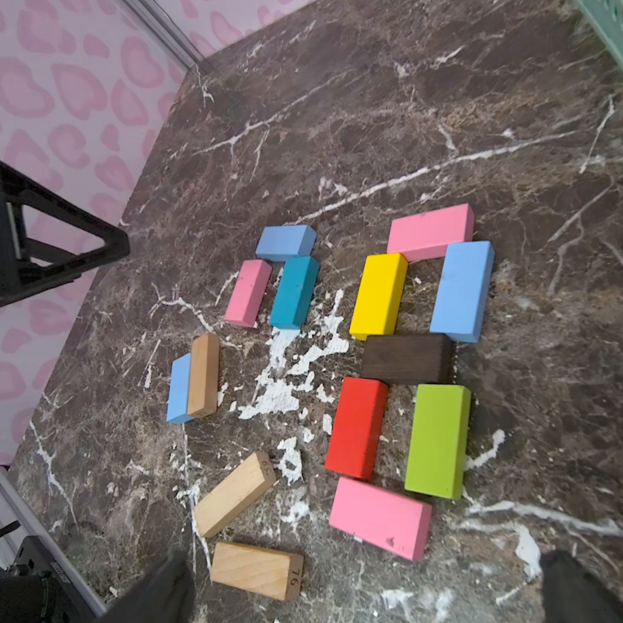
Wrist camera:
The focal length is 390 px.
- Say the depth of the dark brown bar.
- About 25.8 cm.
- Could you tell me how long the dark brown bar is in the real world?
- Roughly 6.3 cm.
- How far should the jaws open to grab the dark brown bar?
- Close to 3.2 cm.
